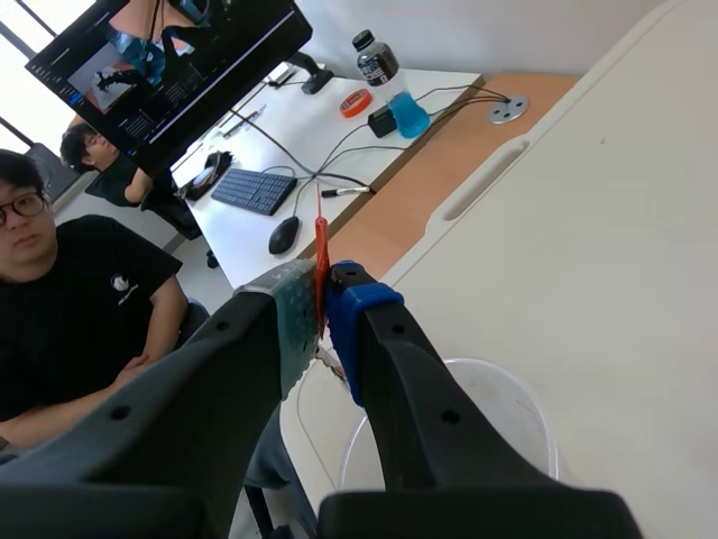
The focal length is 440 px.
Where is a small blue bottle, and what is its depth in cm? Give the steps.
Position in the image: (377, 62)
Endpoints: (360, 34), (420, 134)
Span in pixels = sqrt((420 - 360)**2 + (134 - 34)**2) = 117 px
True span ~ 22.5 cm
Distance from the camera = focal length * true span / span in pixels = 440 * 22.5 / 117 = 84.6 cm
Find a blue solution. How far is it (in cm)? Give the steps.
Position in the image: (412, 118)
Endpoints: (391, 99), (422, 132)
Span in pixels = sqrt((422 - 391)**2 + (132 - 99)**2) = 45 px
True span ~ 9.1 cm
Distance from the camera = focal length * true span / span in pixels = 440 * 9.1 / 45 = 89.0 cm
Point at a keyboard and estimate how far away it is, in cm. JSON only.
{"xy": [255, 191], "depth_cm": 117.0}
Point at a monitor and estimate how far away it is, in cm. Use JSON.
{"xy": [150, 94], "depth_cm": 111.2}
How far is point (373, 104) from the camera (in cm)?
111.6
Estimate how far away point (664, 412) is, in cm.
21.4
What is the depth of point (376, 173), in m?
0.908
